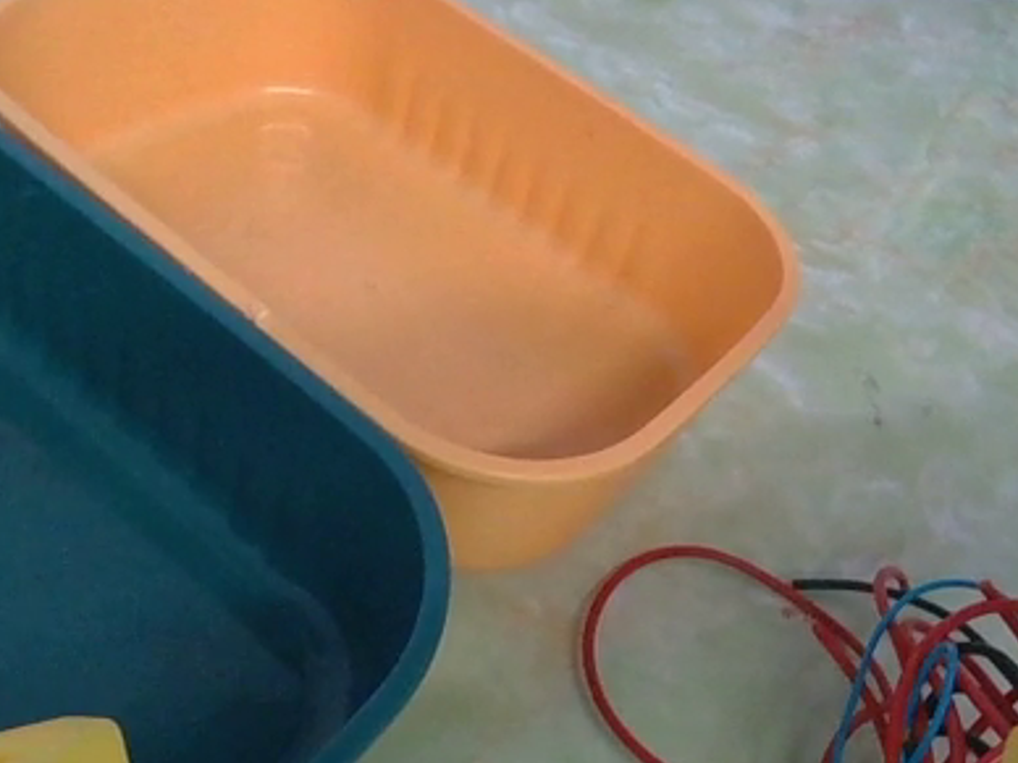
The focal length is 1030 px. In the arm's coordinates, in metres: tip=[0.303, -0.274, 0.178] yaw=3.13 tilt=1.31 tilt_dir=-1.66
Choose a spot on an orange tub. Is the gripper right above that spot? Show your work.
Orange tub: pixel (531, 284)
Going straight down, the gripper lands: below the image
Gap right in the image ≈ 0.025 m
Gap up in the image ≈ 0.246 m
Image right, in the arm's axes = (cos(yaw), sin(yaw)) = (cos(3.13), sin(3.13)) = (-1.000, 0.012)
Image up, in the arm's axes = (-sin(yaw), cos(yaw)) = (-0.012, -1.000)
Move = gap right × image right + gap up × image up = 0.025 × (-1.000, 0.012) + 0.246 × (-0.012, -1.000) = (-0.028, -0.246) m
Goal = tip + move = (0.303, -0.274) + (-0.028, -0.246) = (0.275, -0.520) m
Distance to move = √((-0.028)² + (-0.246)²) = 0.248 m
Lined up (within 0.02 m)? 0.248 ≥ 0.02, so no
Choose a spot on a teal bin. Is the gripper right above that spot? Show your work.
Teal bin: pixel (30, 483)
Going straight down, the gripper lands: below the image
Gap right in the image ≈ -0.106 m
Gap up in the image ≈ 0.126 m
Image right, in the arm's axes = (cos(yaw), sin(yaw)) = (cos(3.13), sin(3.13)) = (-1.000, 0.012)
Image up, in the arm's axes = (-sin(yaw), cos(yaw)) = (-0.012, -1.000)
Move = gap right × image right + gap up × image up = -0.106 × (-1.000, 0.012) + 0.126 × (-0.012, -1.000) = (0.104, -0.127) m
Goal = tip + move = (0.303, -0.274) + (0.104, -0.127) = (0.407, -0.401) m
Distance to move = √(0.104² + (-0.127)²) = 0.164 m
Lined up (within 0.02 m)? 0.164 ≥ 0.02, so no
